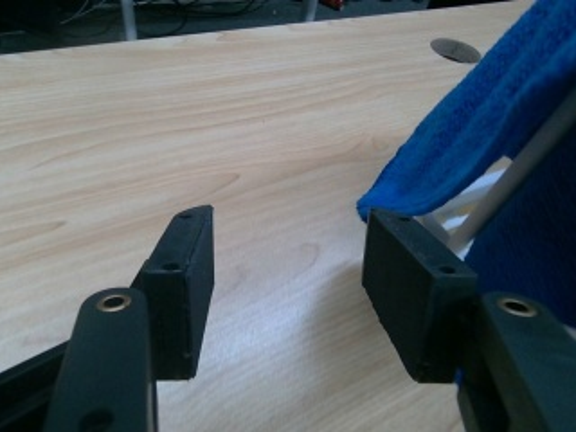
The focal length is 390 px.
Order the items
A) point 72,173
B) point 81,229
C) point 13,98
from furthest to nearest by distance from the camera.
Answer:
point 13,98
point 72,173
point 81,229

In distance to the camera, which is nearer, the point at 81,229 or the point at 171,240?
the point at 171,240

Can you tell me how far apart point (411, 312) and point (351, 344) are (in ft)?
0.334

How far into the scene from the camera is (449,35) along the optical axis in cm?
42.0

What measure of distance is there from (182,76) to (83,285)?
7.26 inches

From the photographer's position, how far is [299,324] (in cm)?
17.8

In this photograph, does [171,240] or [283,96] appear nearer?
[171,240]

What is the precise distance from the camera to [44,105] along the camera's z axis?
0.803 feet

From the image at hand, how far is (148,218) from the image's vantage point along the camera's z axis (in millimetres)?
201

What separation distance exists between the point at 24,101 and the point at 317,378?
250 millimetres

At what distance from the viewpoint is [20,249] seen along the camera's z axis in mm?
176

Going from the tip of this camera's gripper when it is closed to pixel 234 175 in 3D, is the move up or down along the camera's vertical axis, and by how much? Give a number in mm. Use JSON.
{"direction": "up", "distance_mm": 32}

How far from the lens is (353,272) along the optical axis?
203mm

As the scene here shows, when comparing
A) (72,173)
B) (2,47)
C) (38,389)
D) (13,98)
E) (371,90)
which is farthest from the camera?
(2,47)

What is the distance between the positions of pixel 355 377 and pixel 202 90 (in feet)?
0.715

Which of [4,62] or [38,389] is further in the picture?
[4,62]

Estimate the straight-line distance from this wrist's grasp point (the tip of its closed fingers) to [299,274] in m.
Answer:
0.085

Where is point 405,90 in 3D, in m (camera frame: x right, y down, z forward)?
(0.096, -0.103, 0.331)

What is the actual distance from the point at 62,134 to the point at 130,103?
51 mm

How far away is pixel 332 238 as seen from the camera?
21.5 cm

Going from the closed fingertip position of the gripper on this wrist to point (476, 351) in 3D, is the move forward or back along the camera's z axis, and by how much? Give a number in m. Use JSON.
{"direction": "back", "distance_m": 0.041}

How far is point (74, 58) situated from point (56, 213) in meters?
0.157

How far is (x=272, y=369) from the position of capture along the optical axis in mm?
163

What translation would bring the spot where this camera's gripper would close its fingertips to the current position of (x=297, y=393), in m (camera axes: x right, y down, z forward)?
(0.005, 0.064, 0.045)

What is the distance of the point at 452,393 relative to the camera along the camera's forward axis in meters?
0.171

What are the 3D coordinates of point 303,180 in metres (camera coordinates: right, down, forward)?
(0.009, -0.021, 0.240)

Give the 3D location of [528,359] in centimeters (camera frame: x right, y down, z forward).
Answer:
(3.4, 2.0, 5.8)
